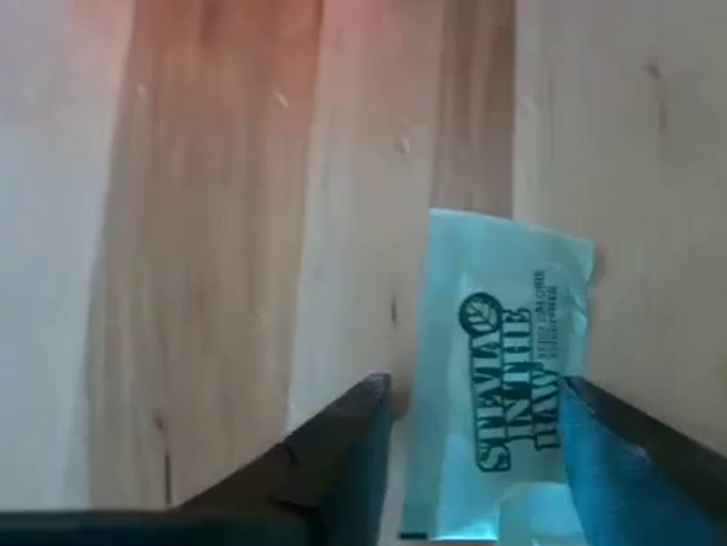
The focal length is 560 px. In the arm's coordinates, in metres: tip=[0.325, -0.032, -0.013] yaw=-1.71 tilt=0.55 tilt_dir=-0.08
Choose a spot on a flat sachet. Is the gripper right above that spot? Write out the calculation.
Flat sachet: pixel (505, 340)
Where the gripper would land: (483, 406)
Offset right in the image: about 0.005 m
Offset up in the image: about 0.013 m
Image right, in the arm's axes = (cos(yaw), sin(yaw)) = (cos(-1.71), sin(-1.71)) = (-0.139, -0.990)
Image up, in the arm's axes = (-sin(yaw), cos(yaw)) = (0.990, -0.139)
Move = offset right * image right + offset up * image up = 0.005 * (-0.139, -0.990) + 0.013 * (0.990, -0.139) = (0.012, -0.007) m
Target = tip + move = (0.325, -0.032) + (0.012, -0.007) = (0.337, -0.039) m
Length of the move = sqrt(0.012^2 + (-0.007)^2) = 0.014 m
Lined up (within 0.02 m)? 0.014 < 0.02, so yes
